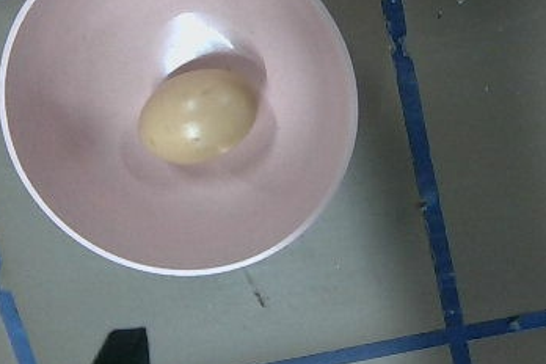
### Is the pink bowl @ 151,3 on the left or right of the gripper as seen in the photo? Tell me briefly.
Measured against the claw, the pink bowl lies left.

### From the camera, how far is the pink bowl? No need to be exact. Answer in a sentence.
The range from the camera to the pink bowl is 12in.

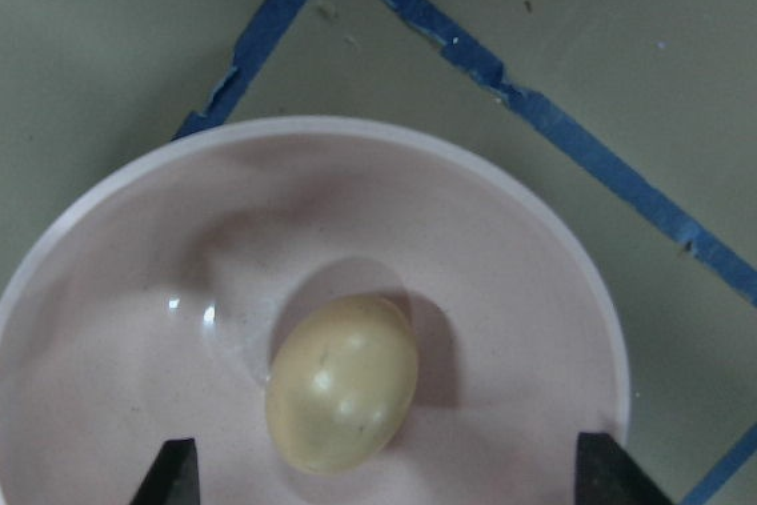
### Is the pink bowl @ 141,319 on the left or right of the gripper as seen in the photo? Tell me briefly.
Measured against the claw, the pink bowl lies left.

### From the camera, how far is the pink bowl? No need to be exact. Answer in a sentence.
The range from the camera to the pink bowl is 7in.

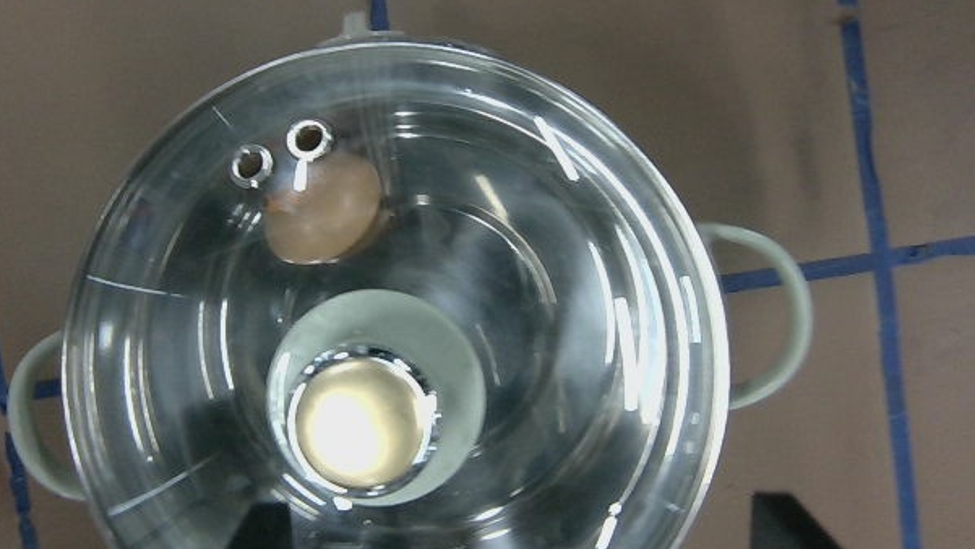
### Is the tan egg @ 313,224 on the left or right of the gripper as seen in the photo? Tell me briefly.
Measured against the claw, the tan egg @ 313,224 lies left.

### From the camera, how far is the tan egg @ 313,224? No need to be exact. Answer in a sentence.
The range from the camera to the tan egg @ 313,224 is 13in.

